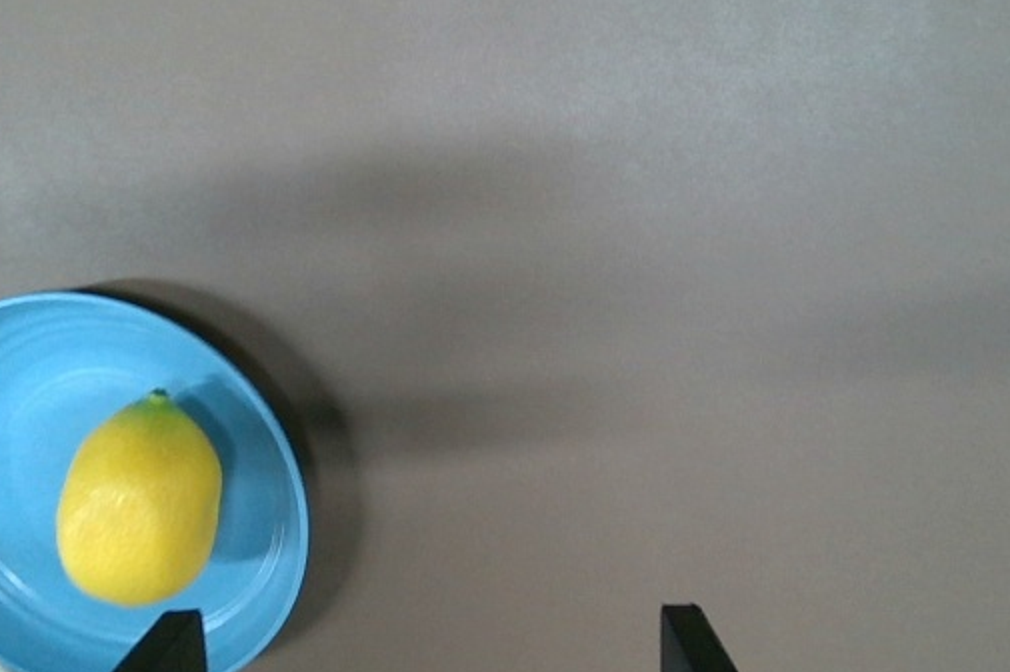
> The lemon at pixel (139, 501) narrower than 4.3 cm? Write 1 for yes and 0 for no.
0
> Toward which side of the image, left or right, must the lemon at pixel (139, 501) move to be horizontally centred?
right
